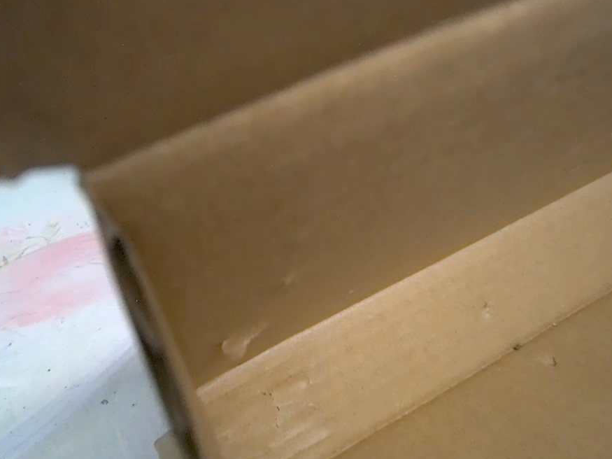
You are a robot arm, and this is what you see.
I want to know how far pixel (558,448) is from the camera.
Roughly 7.7in
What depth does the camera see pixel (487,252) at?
Roughly 8.2in
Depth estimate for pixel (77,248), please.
Roughly 12.4in
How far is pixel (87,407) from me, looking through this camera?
Roughly 8.7in
